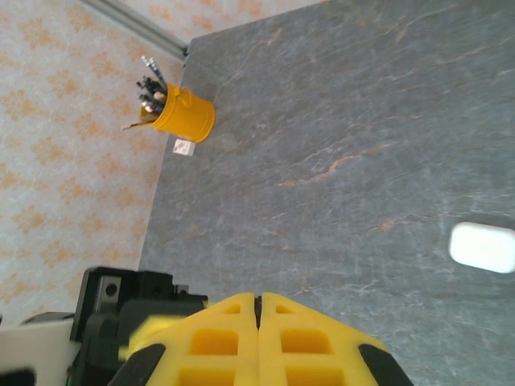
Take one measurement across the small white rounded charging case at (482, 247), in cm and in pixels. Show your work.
Physical size: about 4.4 cm
Edges: (479, 268), (486, 225)
Size in pixels = sqrt((486 - 479)^2 + (268 - 225)^2) = 44 px
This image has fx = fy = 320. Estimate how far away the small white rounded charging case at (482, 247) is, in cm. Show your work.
Depth = focal length * physical size / size in pixels = 320 * 4.4 / 44 = 32.0 cm
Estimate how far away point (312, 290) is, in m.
0.446
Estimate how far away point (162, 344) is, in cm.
6.3
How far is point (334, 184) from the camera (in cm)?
45.2
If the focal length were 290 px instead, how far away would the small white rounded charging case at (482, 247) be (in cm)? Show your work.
Depth = focal length * physical size / size in pixels = 290 * 4.4 / 44 = 29.0 cm
